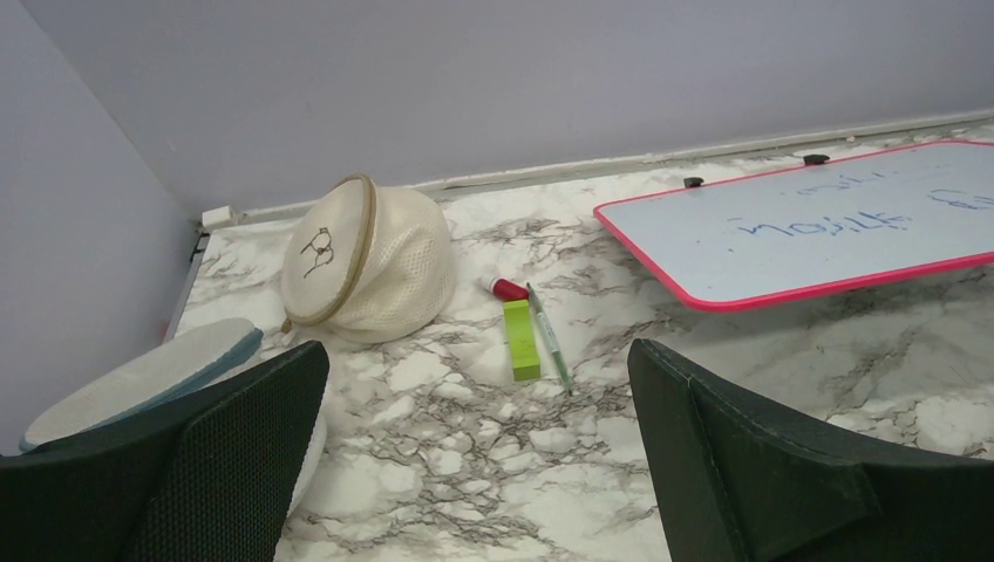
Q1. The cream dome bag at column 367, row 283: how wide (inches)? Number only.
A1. 7.0

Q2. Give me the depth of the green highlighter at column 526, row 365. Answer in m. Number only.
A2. 0.461

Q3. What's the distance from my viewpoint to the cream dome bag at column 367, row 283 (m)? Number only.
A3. 0.453

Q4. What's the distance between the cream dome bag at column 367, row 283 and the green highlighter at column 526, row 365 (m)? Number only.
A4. 0.161

